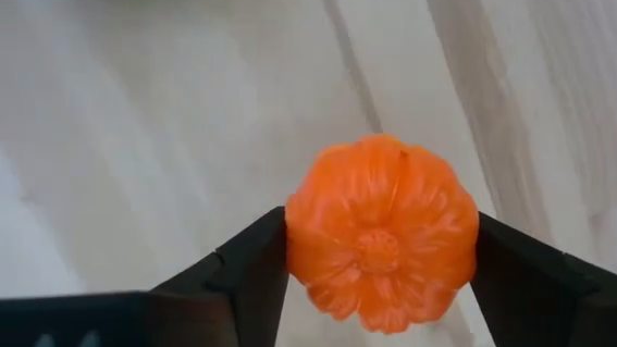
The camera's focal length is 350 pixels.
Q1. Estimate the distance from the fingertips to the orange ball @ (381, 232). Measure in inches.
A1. 0.9 inches in a straight line.

